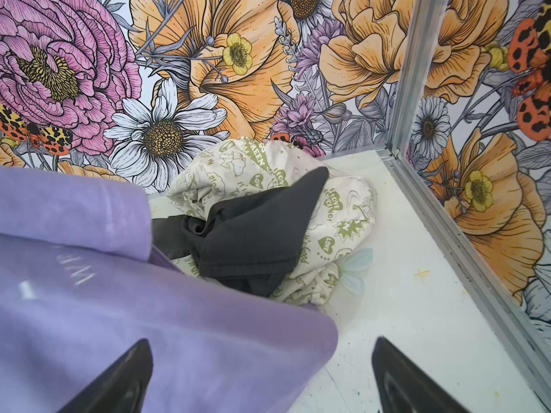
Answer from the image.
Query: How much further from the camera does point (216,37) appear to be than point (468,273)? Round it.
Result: approx. 2 inches
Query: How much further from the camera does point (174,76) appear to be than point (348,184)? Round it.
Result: approx. 5 inches
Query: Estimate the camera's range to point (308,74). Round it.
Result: approx. 20 inches
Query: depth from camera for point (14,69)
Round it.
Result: approx. 17 inches
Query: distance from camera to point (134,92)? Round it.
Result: approx. 19 inches
